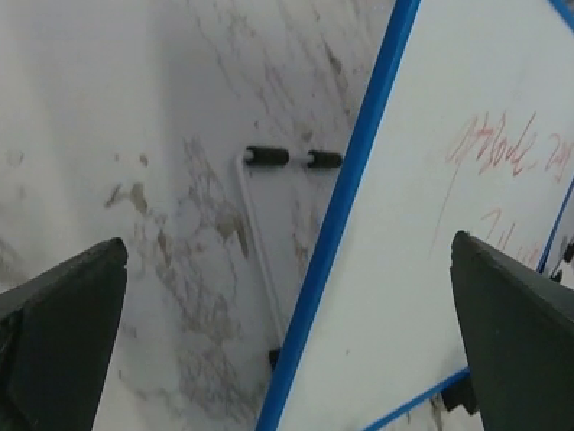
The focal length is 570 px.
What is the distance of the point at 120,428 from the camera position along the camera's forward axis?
19.6 cm

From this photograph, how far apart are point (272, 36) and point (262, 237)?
0.450ft

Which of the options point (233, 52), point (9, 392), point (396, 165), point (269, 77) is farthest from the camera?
point (269, 77)

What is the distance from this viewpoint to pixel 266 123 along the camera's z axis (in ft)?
1.03

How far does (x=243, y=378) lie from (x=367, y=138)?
0.13 metres

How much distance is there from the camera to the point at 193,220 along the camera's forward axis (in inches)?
9.81

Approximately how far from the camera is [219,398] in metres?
0.23

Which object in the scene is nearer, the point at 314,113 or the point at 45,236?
the point at 45,236

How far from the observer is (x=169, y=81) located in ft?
0.86

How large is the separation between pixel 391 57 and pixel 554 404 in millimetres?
103

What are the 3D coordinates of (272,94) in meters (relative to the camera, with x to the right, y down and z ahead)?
(-0.008, -0.070, 0.327)

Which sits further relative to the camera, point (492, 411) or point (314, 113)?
point (314, 113)

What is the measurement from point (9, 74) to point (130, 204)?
0.07m

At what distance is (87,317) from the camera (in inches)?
4.87

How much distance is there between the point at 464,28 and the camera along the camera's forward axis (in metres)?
0.18

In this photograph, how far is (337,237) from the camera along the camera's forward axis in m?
0.17

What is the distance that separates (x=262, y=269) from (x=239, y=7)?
15.7 centimetres

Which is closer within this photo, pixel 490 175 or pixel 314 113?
pixel 490 175

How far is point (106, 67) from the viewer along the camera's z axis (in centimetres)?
23.5

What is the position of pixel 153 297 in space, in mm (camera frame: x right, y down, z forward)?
(-52, 31, 222)

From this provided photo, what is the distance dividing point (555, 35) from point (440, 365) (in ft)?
0.58

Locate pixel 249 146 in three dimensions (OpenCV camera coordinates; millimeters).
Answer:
(-19, -35, 288)

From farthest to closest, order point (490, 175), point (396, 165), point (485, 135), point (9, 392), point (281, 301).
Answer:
point (281, 301) > point (490, 175) > point (485, 135) > point (396, 165) > point (9, 392)
